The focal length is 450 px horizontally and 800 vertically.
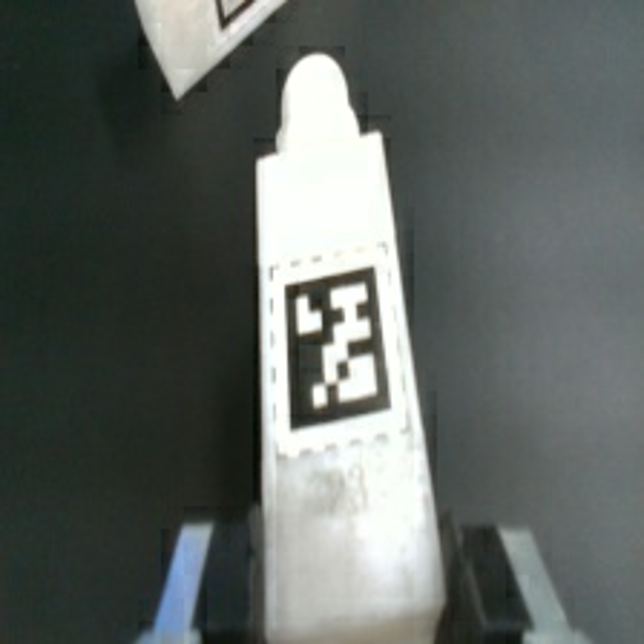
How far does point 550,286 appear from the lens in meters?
0.127

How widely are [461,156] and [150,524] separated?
4.30 inches

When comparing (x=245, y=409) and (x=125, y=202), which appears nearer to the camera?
(x=245, y=409)

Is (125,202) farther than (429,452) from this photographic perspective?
Yes

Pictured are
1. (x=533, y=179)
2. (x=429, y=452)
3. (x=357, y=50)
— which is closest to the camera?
(x=429, y=452)

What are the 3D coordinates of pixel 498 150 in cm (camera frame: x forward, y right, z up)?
(14.4, 5.4, 3.0)

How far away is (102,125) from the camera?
0.167 m

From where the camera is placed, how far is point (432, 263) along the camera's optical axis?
5.25 inches

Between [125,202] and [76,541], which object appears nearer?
[76,541]

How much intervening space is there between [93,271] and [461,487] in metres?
0.117

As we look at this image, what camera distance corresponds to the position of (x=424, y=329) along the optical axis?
4.99 inches

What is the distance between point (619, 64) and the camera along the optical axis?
15.0 cm

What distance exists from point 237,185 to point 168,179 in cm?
2.5

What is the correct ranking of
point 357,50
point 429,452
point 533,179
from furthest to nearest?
point 357,50
point 533,179
point 429,452

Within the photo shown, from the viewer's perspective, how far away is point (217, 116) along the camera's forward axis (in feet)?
0.534

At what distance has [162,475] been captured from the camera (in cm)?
12.1

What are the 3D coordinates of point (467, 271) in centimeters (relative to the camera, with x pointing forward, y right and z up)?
(13.1, 4.0, 0.7)

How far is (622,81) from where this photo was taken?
14.8 cm

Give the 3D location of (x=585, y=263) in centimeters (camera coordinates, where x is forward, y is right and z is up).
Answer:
(12.8, 7.2, 0.8)

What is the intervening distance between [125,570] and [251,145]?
85 mm

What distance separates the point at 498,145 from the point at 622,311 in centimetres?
4.5

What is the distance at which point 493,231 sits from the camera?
0.135 m
